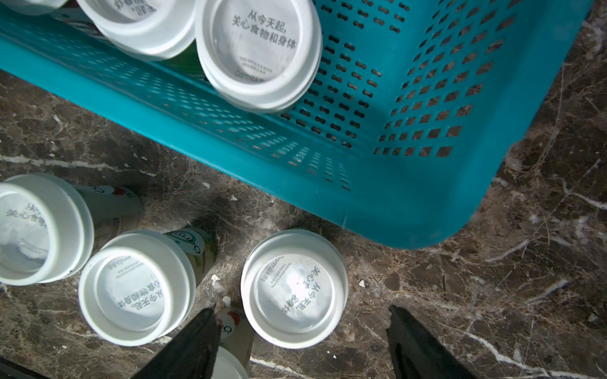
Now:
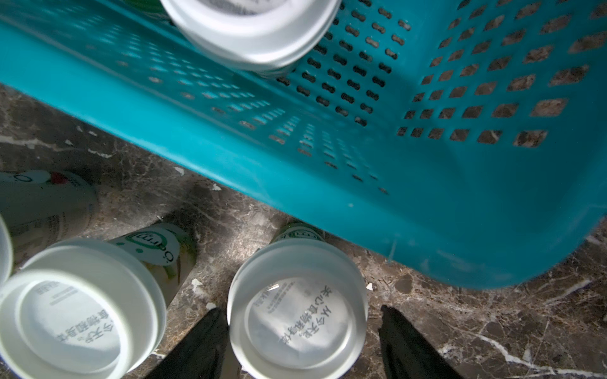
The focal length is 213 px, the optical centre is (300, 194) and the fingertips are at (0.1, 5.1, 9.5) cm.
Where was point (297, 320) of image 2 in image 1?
[293, 293]
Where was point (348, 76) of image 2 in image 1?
[335, 111]
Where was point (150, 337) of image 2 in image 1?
[184, 303]
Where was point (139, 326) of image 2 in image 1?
[178, 291]
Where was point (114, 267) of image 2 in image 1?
[162, 249]
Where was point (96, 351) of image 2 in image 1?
[143, 316]
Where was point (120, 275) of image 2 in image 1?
[166, 254]
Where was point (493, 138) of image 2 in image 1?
[428, 152]
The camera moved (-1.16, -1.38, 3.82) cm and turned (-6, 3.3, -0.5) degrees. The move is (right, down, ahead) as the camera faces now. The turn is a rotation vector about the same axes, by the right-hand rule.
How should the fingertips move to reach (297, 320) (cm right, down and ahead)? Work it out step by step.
Same point in image 1: (293, 293)
Lens distortion: small
Without the rotation = (293, 293) rotated by (6, -3.3, 0.5) degrees = (280, 267)
Shift in y = 267 - 320 = -53 px
Pixels from centre = 267 - 194 = 73 px
Depth = (focal length · move down - pixels from centre · move ahead) / shift = (213 · (-1.38) - 73 · 3.82) / (-53) = (-293.94 - 278.86) / (-53) = -572.8 / (-53) = 10.8 cm
Right of the camera ≈ -0.2 cm
Down from the camera ≈ 5.9 cm
Offset = (right, down, depth) - fingertips = (-0.2, 5.9, 10.8) - (0.1, 5.1, 9.5) = (-0.3, 0.8, 1.3) cm
Between the fingers? maybe
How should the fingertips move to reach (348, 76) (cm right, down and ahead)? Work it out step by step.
Same point in image 1: (335, 111)
Lens distortion: small
Without the rotation = (335, 111) rotated by (6, -3.3, 0.5) degrees = (325, 85)
Shift in x = 325 - 348 = -23 px
Pixels from centre = 325 - 300 = 25 px
Depth = (focal length · move right - pixels from centre · move ahead) / shift = (213 · (-1.16) - 25 · 3.82) / (-23) = (-247.08 - 95.5) / (-23) = -342.58 / (-23) = 14.9 cm
Right of the camera ≈ 3.4 cm
Down from the camera ≈ -7.7 cm
Offset = (right, down, depth) - fingertips = (3.4, -7.7, 14.9) - (0.1, 5.1, 9.5) = (3.3, -12.8, 5.4) cm
Between the fingers? no
